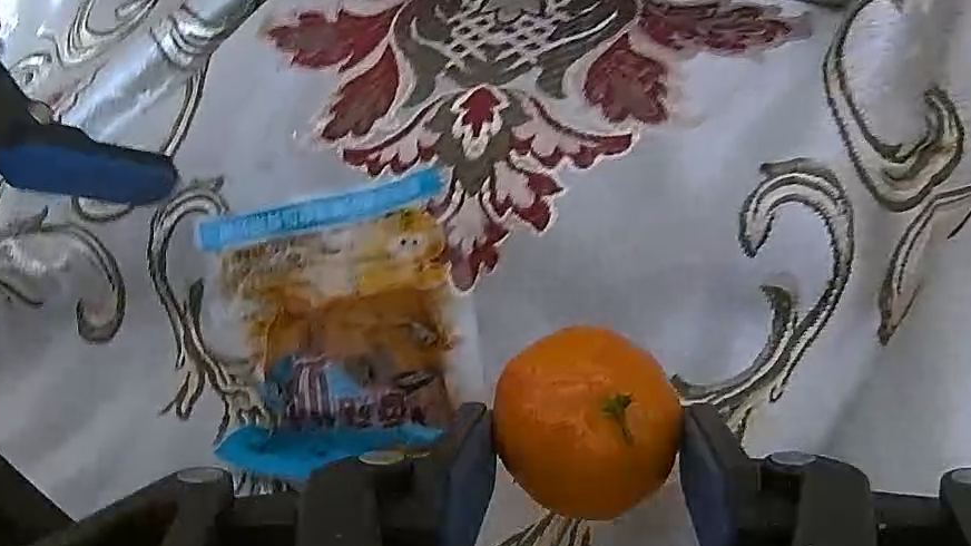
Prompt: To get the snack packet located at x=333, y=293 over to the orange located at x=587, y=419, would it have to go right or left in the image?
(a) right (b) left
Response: a

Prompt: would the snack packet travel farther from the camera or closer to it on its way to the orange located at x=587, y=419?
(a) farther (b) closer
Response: b

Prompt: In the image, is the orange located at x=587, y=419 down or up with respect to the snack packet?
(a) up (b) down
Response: b

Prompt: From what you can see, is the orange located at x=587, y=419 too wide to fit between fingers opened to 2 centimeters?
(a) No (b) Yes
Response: b

